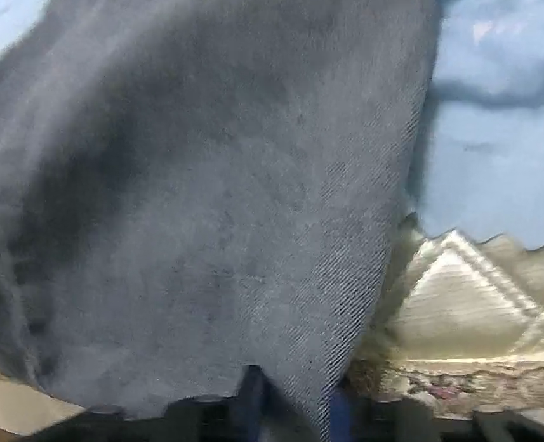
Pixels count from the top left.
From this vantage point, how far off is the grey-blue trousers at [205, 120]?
16.0 cm
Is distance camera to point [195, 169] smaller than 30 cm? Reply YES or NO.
YES
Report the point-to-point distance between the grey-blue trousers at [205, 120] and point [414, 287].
9.0 cm
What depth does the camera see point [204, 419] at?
8.7 cm
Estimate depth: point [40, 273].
18.5 cm
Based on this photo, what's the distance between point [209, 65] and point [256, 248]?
6.5 cm
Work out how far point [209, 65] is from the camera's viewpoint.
15.5 cm
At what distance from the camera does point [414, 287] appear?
14.5 cm
